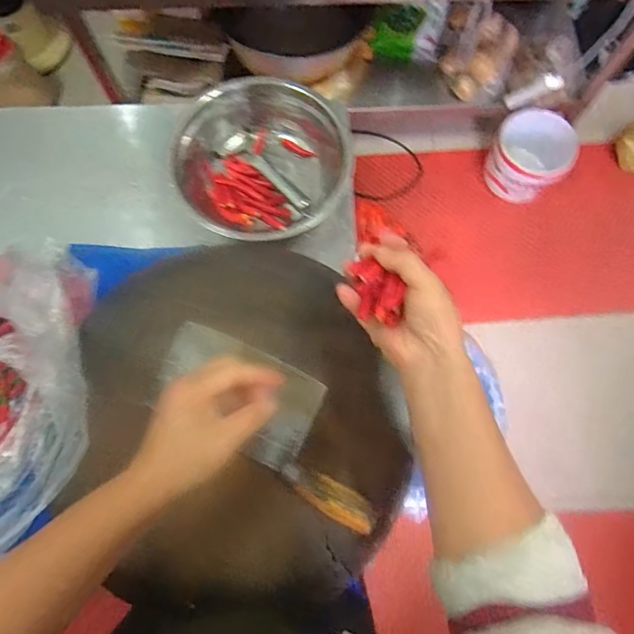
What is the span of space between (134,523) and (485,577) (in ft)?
0.773

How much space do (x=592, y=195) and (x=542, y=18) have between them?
59.4 centimetres

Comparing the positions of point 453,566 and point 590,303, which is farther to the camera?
point 590,303

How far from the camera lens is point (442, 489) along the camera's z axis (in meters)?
0.328

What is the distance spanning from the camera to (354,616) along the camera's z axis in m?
0.426

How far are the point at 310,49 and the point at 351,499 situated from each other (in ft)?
3.945

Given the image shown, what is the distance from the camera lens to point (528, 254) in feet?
4.849

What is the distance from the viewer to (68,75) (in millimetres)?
1518

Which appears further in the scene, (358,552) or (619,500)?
(619,500)

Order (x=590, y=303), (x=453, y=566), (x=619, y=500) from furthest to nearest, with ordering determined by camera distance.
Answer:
(x=590, y=303), (x=619, y=500), (x=453, y=566)

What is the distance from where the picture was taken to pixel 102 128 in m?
0.629

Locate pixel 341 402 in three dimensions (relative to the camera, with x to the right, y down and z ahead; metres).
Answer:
(0.027, 0.093, 0.490)

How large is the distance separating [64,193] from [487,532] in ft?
2.187

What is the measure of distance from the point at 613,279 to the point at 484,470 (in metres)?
1.396

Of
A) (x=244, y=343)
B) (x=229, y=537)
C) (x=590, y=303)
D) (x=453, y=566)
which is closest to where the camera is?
(x=453, y=566)

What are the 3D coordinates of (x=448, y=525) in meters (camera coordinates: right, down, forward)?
(0.093, 0.148, 0.319)

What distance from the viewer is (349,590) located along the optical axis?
0.437 meters

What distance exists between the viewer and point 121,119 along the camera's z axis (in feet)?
2.047

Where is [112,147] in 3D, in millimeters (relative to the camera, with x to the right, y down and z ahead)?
(-287, -237, 631)

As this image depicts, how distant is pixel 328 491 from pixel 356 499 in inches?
1.11

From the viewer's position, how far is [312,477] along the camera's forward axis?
1.462 feet

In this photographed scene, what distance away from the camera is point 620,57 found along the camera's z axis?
4.020 feet

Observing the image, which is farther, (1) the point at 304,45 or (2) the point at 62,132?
(1) the point at 304,45
